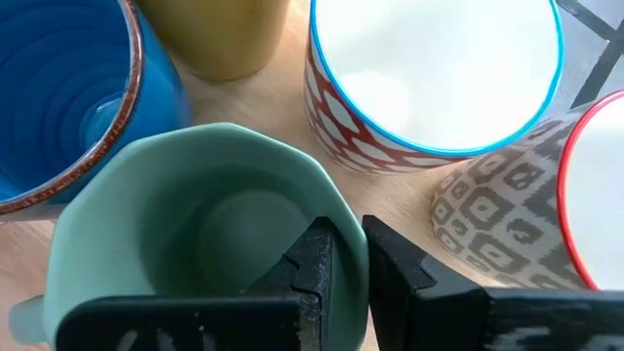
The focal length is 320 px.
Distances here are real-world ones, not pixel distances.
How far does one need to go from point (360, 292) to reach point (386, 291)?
14 millimetres

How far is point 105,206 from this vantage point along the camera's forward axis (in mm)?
86

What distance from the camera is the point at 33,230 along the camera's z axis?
0.210 m

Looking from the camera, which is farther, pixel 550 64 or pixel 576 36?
pixel 576 36

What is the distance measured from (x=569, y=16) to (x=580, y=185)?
55.72 inches

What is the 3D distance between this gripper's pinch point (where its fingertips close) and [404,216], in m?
0.100

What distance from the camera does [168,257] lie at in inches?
4.82

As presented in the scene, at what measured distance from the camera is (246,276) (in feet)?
0.481

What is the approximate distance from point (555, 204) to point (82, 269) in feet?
0.457

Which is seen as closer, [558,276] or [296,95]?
[558,276]

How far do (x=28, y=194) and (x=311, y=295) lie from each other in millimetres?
80

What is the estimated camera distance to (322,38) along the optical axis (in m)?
0.091

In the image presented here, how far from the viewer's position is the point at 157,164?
0.093 metres

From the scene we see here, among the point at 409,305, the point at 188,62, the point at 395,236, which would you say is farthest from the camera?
the point at 188,62

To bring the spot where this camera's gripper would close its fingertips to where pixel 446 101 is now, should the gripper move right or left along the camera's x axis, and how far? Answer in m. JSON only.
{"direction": "right", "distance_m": 0.029}

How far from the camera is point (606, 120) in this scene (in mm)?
105

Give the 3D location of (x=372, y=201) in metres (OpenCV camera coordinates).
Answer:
(0.034, 0.015, 0.197)

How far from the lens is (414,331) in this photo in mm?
62

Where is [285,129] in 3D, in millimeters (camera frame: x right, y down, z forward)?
(-20, -30, 197)

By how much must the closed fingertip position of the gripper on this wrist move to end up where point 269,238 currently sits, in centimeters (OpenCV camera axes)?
(-3.3, 0.9, 3.5)

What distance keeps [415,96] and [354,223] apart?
0.144 ft

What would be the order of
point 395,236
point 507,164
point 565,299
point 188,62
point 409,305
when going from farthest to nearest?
point 188,62
point 507,164
point 395,236
point 409,305
point 565,299

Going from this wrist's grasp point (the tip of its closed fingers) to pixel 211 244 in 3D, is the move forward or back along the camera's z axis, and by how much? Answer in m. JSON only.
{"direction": "forward", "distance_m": 0.034}

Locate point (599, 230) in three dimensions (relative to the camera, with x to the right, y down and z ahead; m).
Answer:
(0.089, 0.017, 0.099)

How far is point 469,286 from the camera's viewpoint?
62mm

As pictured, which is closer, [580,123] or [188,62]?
[580,123]

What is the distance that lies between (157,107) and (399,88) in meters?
0.075
